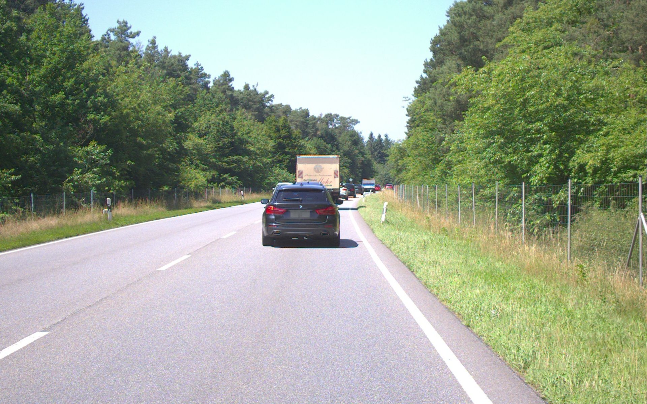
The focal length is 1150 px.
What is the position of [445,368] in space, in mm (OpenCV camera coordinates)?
(1034, 1411, 9614)

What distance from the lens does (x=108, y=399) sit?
818 centimetres

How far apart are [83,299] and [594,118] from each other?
25.4 meters

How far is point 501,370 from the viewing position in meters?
9.44

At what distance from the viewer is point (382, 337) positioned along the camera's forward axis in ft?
37.3

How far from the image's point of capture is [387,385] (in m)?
8.73

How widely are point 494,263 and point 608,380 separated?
12.4 meters

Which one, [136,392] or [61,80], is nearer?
[136,392]

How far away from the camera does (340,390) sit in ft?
28.1

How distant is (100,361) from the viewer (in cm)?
983

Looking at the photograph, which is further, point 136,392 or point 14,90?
point 14,90

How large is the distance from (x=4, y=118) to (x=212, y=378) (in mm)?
38795

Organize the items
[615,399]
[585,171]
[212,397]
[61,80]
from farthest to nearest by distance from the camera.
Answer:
[61,80]
[585,171]
[212,397]
[615,399]

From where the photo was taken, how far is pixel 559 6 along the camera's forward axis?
171 feet

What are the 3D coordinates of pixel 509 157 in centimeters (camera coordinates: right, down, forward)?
(619, -134, 3807)

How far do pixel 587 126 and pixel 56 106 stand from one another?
106 ft

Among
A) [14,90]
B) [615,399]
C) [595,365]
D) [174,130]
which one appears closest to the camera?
[615,399]

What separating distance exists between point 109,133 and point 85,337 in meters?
52.3

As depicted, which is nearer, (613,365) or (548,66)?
(613,365)

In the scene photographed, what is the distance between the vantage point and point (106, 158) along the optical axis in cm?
5581

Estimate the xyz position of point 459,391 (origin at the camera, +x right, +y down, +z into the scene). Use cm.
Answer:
(102, 141, 851)

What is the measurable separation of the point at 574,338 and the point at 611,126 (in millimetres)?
26995

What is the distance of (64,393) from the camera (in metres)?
8.22
